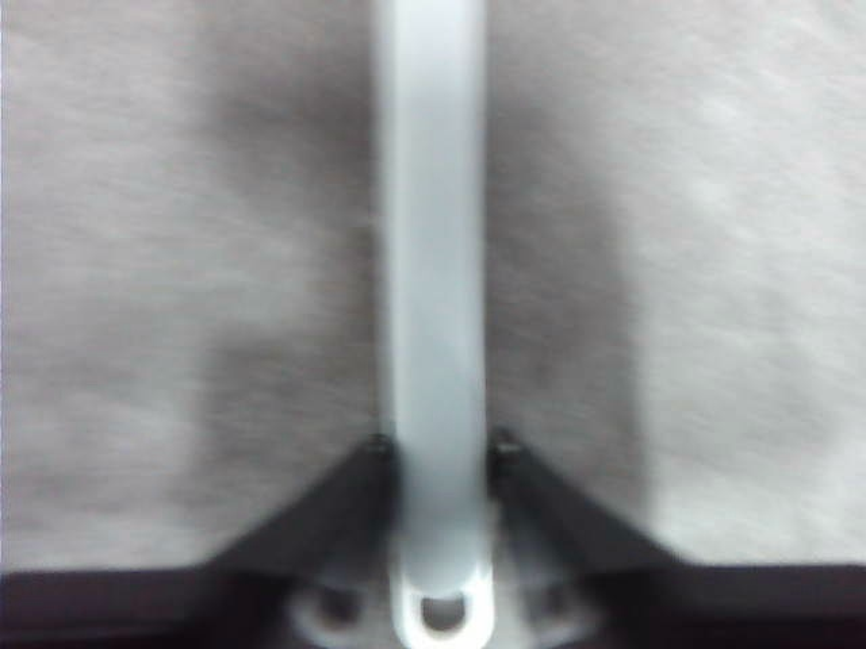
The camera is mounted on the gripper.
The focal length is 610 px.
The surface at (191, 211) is 0.0 cm above the floor.
